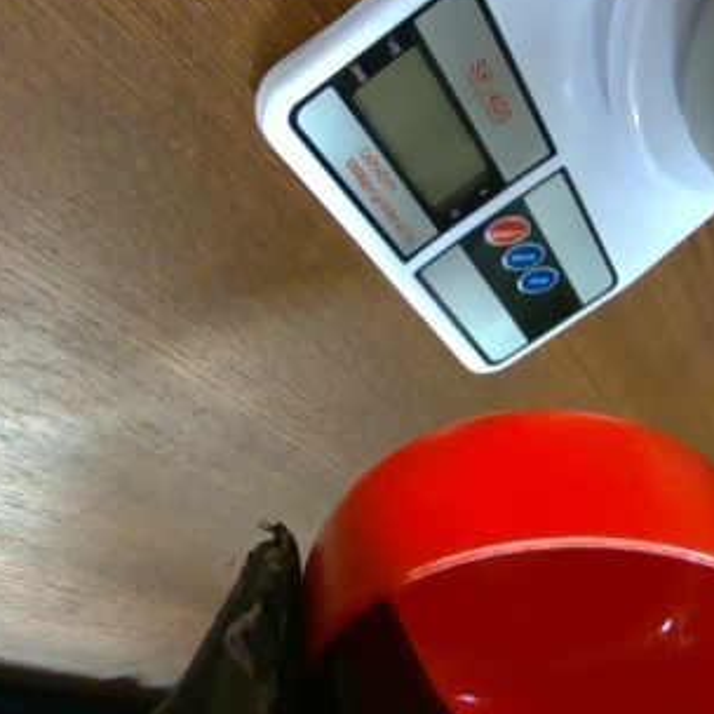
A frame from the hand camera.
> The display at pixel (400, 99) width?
About 2.0 cm.
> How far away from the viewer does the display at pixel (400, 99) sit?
About 19.7 cm.
